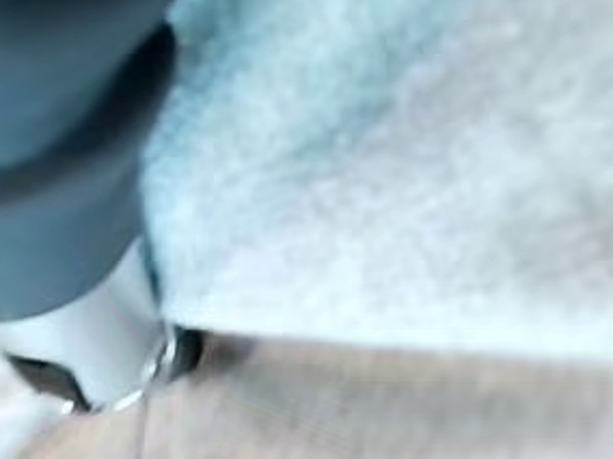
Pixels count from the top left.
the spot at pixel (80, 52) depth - 2.2 in
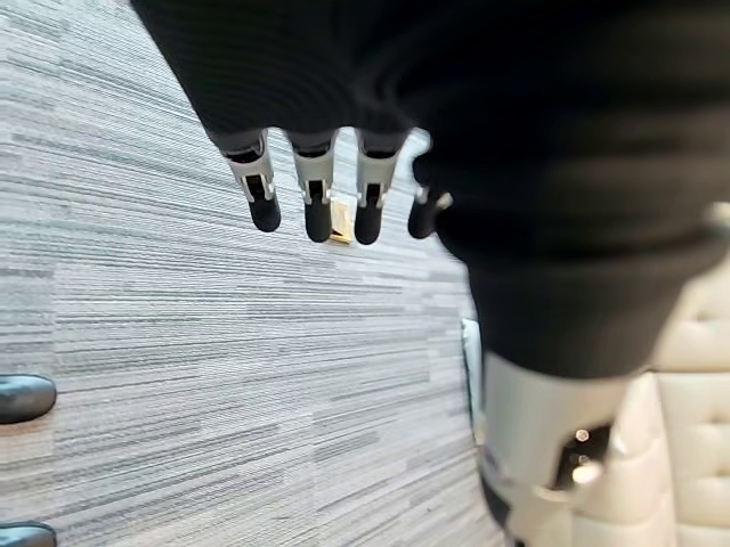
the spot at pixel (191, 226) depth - 26.0 in
